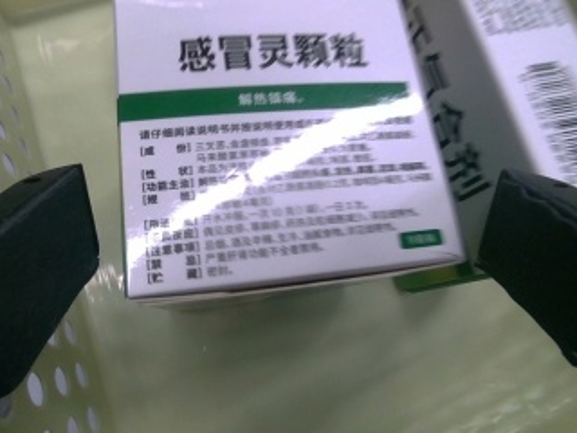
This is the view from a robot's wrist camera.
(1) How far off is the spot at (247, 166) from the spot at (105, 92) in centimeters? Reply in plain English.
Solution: I'd say 13.1 cm.
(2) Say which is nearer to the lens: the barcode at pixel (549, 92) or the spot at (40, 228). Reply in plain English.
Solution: The spot at (40, 228) is nearer the lens.
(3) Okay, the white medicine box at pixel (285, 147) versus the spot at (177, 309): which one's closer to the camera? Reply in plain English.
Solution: That would be the white medicine box at pixel (285, 147).
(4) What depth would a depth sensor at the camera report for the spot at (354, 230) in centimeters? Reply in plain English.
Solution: The depth is 9.0 cm.
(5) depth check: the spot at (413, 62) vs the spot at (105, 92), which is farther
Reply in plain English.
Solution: The spot at (105, 92) is further.
